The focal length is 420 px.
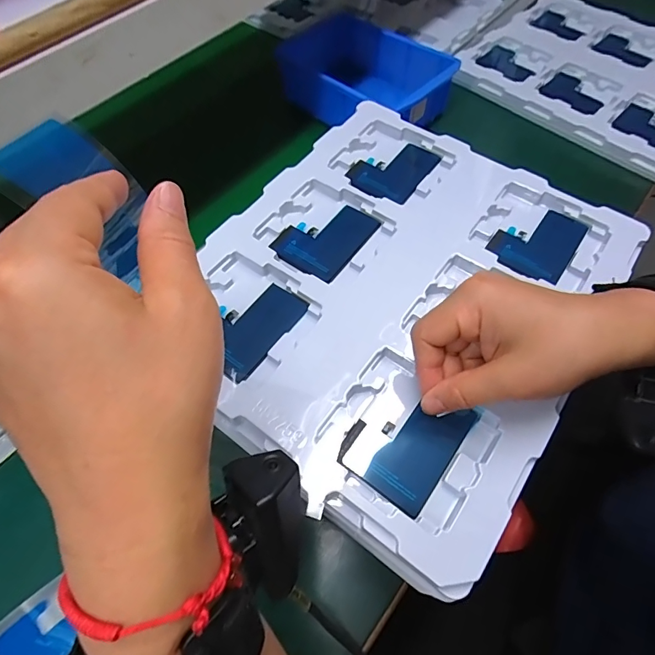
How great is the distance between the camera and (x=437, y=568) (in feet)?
0.740

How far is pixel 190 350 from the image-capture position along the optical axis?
133mm

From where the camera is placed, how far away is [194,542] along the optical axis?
5.19 inches

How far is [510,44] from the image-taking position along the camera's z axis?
1.956ft

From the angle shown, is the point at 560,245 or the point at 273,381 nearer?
the point at 273,381

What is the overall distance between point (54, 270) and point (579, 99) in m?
0.645

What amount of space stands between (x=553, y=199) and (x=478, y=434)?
8.71 inches

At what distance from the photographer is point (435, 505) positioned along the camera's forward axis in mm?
254

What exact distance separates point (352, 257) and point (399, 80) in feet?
1.172

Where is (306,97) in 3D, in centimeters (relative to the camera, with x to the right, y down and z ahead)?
(-2.5, -28.2, 52.1)

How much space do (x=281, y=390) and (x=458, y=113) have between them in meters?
0.519

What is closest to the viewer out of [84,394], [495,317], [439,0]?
[84,394]

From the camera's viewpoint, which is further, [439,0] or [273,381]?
[439,0]

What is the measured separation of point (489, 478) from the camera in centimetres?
24.9

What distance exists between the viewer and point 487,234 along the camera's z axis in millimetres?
347

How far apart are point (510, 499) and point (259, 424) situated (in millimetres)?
154

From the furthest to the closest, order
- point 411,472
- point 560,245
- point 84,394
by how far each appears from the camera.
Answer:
point 560,245 > point 411,472 > point 84,394

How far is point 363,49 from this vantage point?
55.9cm

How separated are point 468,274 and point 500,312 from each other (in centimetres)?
10.8

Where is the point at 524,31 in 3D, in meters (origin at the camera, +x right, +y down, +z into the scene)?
(0.283, -0.425, 0.609)

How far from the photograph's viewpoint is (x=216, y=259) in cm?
32.8

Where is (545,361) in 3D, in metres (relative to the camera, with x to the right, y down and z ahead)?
(0.111, 0.018, 0.217)

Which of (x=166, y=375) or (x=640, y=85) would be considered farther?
(x=640, y=85)
